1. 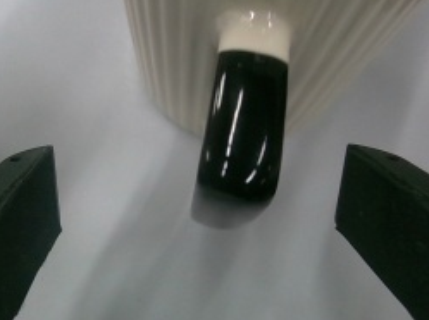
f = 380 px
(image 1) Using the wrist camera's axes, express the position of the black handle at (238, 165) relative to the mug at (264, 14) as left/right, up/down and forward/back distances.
left by 7 millimetres, then down by 30 millimetres, then back by 9 millimetres
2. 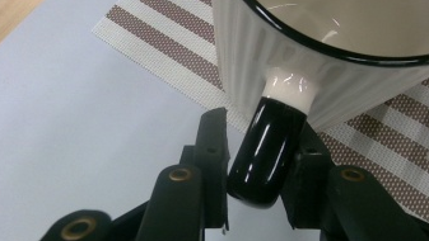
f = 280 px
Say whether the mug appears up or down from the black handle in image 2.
up
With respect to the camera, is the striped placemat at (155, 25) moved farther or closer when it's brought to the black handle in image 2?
closer
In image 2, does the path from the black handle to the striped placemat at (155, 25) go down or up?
up
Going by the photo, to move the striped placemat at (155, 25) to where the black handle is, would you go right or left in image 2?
right
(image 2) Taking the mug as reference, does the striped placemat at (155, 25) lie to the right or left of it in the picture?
left
